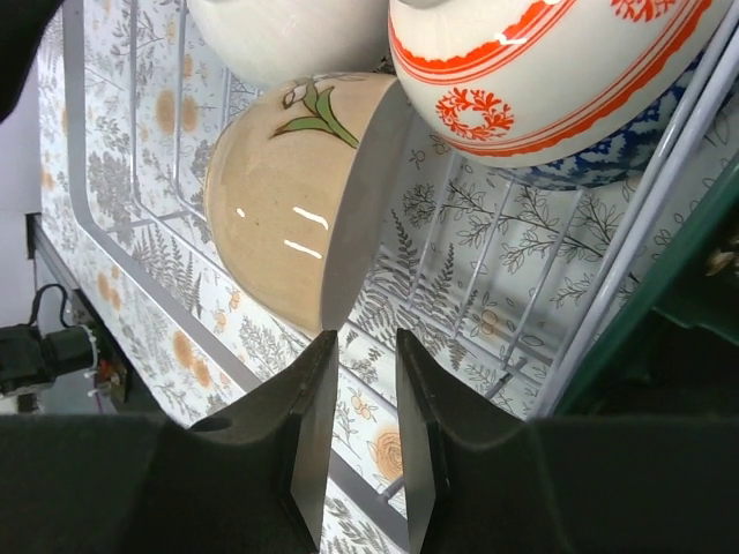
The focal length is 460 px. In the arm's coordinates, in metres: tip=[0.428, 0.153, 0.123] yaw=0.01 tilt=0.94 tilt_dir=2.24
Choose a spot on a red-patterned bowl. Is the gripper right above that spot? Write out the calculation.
Red-patterned bowl: at (543, 69)
Going straight down, the gripper lands at: (504, 290)
Error right in the image ~ 0.046 m
Error up in the image ~ 0.081 m
Image right, in the arm's axes = (cos(yaw), sin(yaw)) = (cos(0.01), sin(0.01)) = (1.000, 0.010)
Image up, in the arm's axes = (-sin(yaw), cos(yaw)) = (-0.010, 1.000)
Move = error right * image right + error up * image up = 0.046 * (1.000, 0.010) + 0.081 * (-0.010, 1.000) = (0.045, 0.081) m
New position = tip + move = (0.428, 0.153) + (0.045, 0.081) = (0.473, 0.234) m
Length of the move = sqrt(0.045**2 + 0.081**2) = 0.093 m
Lined up (within 0.02 m)? 0.093 >= 0.02, so no
